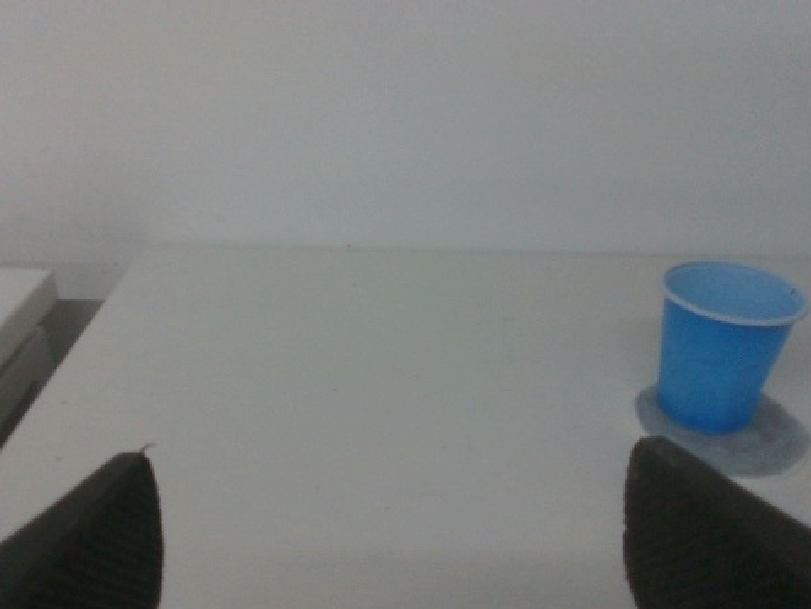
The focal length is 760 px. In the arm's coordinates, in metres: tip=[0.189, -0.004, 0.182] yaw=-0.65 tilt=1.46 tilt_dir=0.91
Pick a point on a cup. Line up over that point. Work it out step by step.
Cup: at (734, 307)
Where the gripper would land: below the picture
Gap right in the picture ≈ 0.198 m
Gap up in the picture ≈ 0.268 m
Picture right, in the arm's axes = (cos(yaw), sin(yaw)) = (cos(-0.65), sin(-0.65)) = (0.796, -0.605)
Picture up, in the arm's axes = (-sin(yaw), cos(yaw)) = (0.605, 0.796)
Move = gap right × picture right + gap up × picture up = 0.198 × (0.796, -0.605) + 0.268 × (0.605, 0.796) = (0.320, 0.094) m
Goal = tip + move = (0.189, -0.004) + (0.320, 0.094) = (0.509, 0.090) m
Length of the move = √(0.320² + 0.094²) = 0.334 m
Already lined up (within 0.02 m)? 0.334 ≥ 0.02, so no
